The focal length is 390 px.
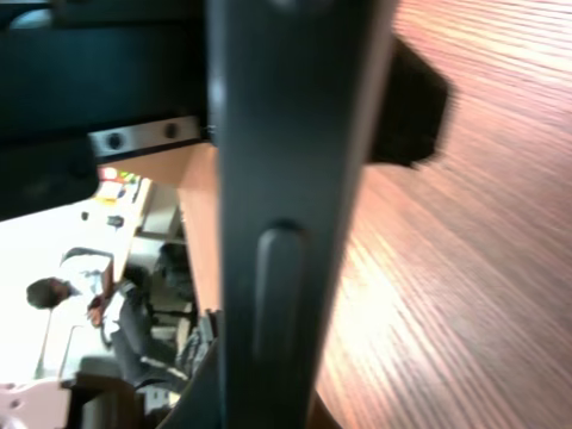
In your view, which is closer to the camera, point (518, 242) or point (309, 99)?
point (309, 99)

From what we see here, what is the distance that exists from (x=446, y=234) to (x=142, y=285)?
2467mm

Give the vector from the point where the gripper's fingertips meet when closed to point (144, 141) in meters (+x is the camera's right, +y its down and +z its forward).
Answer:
(-0.038, -0.059, 0.029)

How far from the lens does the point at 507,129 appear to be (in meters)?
0.20

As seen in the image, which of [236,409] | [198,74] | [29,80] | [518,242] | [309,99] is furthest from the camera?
[518,242]

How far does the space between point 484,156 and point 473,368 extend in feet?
0.35

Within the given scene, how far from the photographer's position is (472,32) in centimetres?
23.1

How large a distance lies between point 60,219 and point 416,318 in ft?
8.33

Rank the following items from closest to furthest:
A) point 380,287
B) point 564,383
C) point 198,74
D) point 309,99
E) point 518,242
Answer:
point 309,99
point 198,74
point 564,383
point 518,242
point 380,287

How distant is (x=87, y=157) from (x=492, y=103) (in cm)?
20.0

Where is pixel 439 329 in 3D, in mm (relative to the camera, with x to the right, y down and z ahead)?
(81, 61, 212)

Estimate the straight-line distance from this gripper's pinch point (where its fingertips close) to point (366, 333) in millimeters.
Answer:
178

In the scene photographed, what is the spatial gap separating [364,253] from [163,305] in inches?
97.93

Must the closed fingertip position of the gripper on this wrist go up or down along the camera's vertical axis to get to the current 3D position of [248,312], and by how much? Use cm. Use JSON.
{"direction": "up", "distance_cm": 2.1}

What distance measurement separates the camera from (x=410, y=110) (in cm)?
7.5

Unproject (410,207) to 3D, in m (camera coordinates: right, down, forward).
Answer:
(0.076, -0.004, 0.245)

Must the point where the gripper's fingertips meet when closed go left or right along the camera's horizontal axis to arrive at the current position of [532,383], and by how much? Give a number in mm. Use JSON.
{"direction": "right", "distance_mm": 111}

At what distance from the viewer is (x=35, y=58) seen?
93mm

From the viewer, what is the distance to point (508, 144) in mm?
199

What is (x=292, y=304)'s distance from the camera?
5.3 centimetres

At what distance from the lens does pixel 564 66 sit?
18.4 cm

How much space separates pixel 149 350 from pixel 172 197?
3.118 feet

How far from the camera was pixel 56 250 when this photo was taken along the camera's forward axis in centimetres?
237.8

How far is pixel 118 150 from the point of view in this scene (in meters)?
0.12

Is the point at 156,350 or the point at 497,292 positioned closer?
the point at 497,292

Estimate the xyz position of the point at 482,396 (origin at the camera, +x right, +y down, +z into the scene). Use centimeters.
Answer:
(9.1, 8.4, 18.6)
